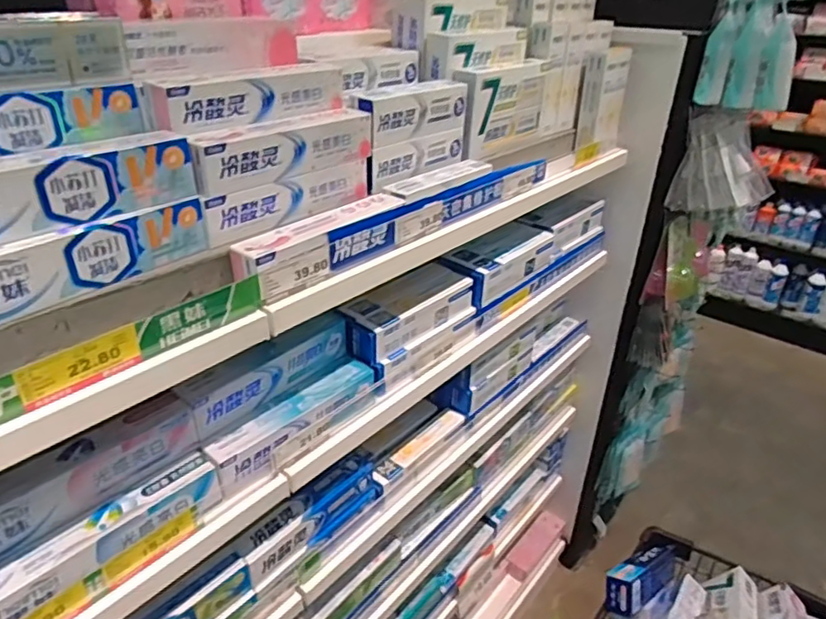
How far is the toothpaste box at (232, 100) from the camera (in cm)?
62.5
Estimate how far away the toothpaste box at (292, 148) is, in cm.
63.2
